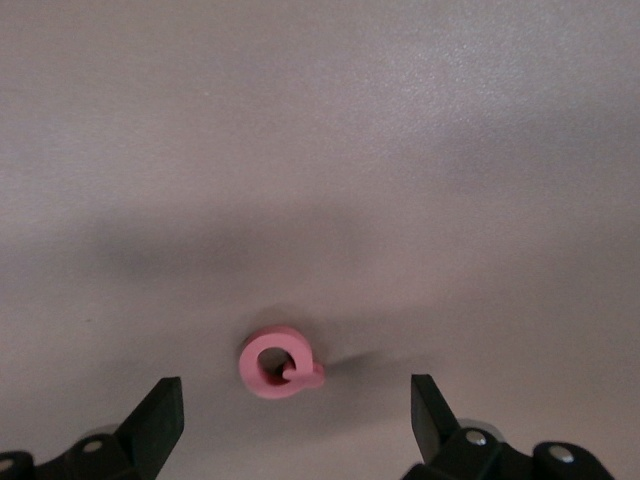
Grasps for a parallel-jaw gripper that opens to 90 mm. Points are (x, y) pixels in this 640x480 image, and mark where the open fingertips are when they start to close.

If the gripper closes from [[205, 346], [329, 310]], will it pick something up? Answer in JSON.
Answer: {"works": false, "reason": "slips"}

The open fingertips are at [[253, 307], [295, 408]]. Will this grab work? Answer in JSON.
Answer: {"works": true}

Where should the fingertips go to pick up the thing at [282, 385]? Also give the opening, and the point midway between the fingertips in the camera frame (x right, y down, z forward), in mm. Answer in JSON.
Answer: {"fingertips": [[217, 349], [348, 368]], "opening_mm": 60, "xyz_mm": [-18, 54, 177]}

